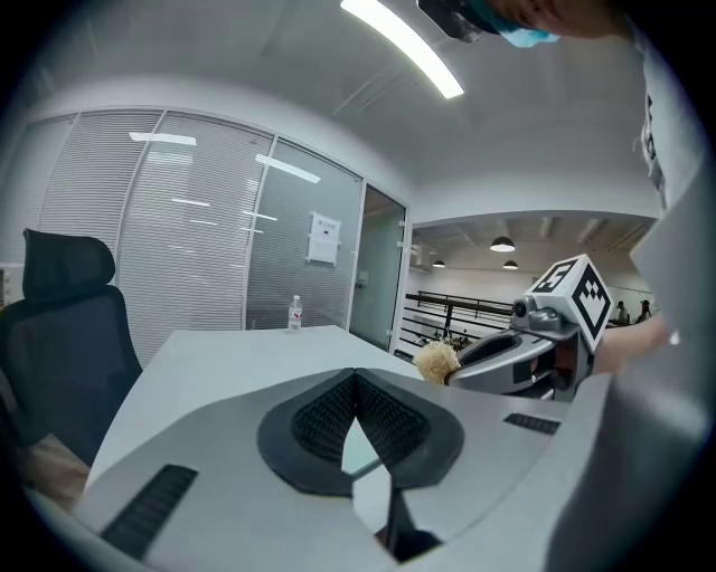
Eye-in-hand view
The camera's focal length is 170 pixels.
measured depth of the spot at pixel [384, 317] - 6.8 feet
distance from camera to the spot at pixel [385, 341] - 6.9 feet
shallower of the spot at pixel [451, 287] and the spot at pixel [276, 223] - the spot at pixel [276, 223]
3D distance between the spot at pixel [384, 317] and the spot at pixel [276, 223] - 5.3 feet
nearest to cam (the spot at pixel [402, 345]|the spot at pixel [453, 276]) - the spot at pixel [402, 345]
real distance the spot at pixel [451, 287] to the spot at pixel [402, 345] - 5.2 feet
